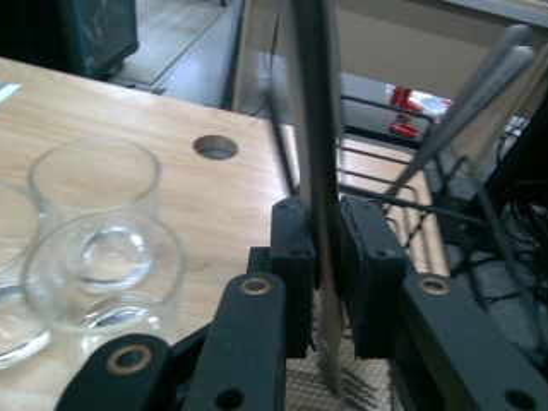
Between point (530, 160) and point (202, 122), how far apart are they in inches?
47.39

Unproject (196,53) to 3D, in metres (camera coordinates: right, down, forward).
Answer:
(-0.462, -0.905, 2.235)

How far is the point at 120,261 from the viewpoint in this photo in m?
0.242

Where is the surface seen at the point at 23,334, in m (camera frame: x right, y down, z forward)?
(-0.145, 0.075, 0.221)

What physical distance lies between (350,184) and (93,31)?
1.611 meters

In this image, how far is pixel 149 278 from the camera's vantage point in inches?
9.92

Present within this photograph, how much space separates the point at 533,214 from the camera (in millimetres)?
1326

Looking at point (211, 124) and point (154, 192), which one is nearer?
point (154, 192)

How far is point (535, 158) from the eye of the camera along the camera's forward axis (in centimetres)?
118.8

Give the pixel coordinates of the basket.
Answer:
(408, 206)

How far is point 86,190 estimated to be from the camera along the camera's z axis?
264 mm

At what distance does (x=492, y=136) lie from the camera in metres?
1.637

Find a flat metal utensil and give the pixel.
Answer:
(315, 103)

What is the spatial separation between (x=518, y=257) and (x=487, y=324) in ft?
5.212

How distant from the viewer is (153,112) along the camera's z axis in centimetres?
45.3

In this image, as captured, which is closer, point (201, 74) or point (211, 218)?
point (211, 218)

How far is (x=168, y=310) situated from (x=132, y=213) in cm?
6.5

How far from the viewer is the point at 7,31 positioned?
124.8 centimetres

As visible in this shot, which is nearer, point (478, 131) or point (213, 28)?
point (478, 131)
